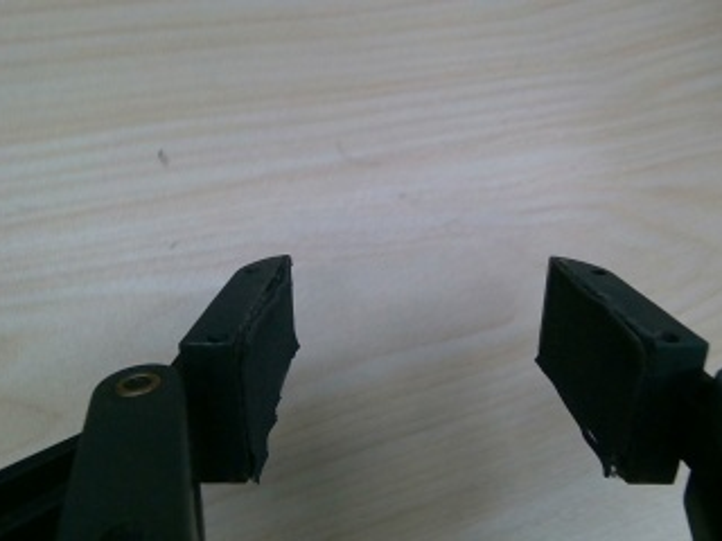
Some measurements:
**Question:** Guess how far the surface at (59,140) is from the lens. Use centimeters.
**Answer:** 14

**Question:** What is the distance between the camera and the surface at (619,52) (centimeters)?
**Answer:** 18

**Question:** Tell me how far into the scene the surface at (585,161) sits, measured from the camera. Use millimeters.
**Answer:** 157

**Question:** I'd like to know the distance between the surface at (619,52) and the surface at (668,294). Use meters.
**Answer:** 0.10

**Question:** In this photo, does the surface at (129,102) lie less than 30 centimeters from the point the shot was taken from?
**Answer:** Yes.

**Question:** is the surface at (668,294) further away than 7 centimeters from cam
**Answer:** Yes.

